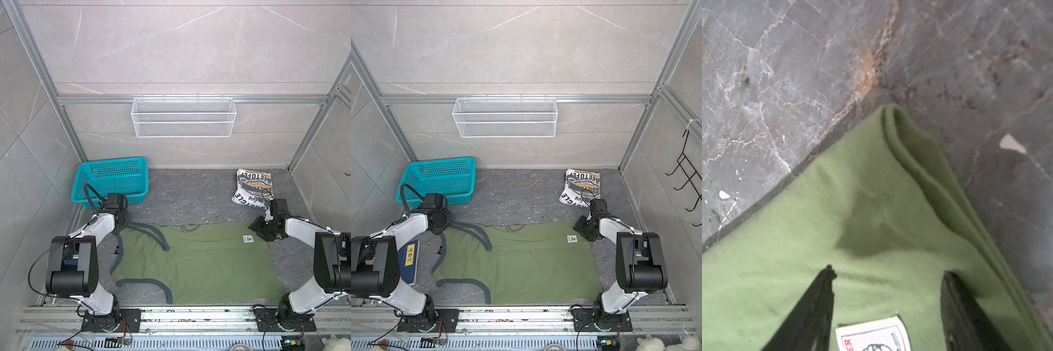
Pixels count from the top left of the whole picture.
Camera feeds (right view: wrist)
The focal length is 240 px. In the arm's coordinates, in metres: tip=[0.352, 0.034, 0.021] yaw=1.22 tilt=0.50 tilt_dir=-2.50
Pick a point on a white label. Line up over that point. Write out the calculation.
White label: pixel (876, 338)
Spot straight below the gripper: (892, 271)
Offset right in the image ~ -0.010 m
Offset up in the image ~ -0.038 m
Image right, in the arm's axes = (cos(yaw), sin(yaw)) = (cos(1.22), sin(1.22)) = (0.344, 0.939)
Image up, in the arm's axes = (-sin(yaw), cos(yaw)) = (-0.939, 0.344)
Move = offset right * image right + offset up * image up = -0.010 * (0.344, 0.939) + (-0.038) * (-0.939, 0.344) = (0.032, -0.022) m
Goal = tip + move = (0.352, 0.034) + (0.032, -0.022) = (0.384, 0.012) m
Length of the move = sqrt(0.032**2 + (-0.022)**2) = 0.039 m
Lined up to begin with (within 0.02 m)? 0.039 >= 0.02, so no
